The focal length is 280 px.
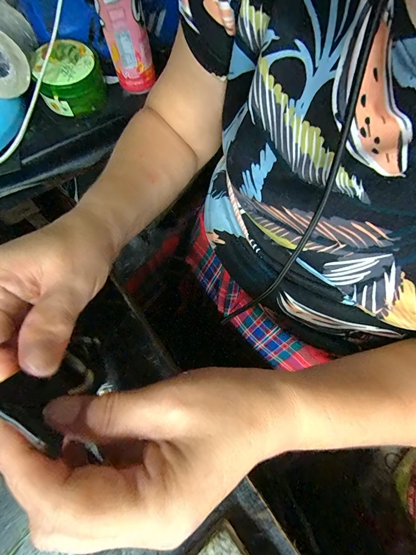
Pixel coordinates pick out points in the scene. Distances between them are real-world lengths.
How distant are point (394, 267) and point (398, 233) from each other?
0.074ft

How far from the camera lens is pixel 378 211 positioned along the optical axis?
0.601 feet

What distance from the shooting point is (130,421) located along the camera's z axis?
0.392 feet

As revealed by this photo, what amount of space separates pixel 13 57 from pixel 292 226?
1.461ft

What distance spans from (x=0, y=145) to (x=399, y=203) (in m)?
0.52

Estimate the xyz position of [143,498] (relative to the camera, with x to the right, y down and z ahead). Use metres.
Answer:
(-0.023, 0.079, 0.099)

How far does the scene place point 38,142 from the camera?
1.433ft

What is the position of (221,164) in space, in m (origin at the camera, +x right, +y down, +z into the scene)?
(0.016, -0.134, 0.330)

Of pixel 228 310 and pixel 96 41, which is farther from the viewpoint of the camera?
pixel 96 41

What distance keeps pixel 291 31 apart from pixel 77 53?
0.41 meters

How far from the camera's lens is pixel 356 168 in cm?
17.1

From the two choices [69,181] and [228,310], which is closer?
[228,310]

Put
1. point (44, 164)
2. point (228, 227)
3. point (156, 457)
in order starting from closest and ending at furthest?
point (156, 457) < point (228, 227) < point (44, 164)

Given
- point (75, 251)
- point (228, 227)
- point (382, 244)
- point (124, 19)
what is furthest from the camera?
point (124, 19)

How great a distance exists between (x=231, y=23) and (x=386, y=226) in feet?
0.57

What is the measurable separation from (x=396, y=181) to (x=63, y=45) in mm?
520

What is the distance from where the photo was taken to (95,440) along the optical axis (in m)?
0.12

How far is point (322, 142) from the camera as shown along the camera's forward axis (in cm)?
18.8

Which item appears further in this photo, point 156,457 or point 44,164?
point 44,164

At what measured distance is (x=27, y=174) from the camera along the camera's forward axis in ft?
1.44

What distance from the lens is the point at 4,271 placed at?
0.14 metres

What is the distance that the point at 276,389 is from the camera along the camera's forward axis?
0.477 ft

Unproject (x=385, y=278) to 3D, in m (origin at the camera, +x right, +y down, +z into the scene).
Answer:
(0.124, 0.000, 0.194)
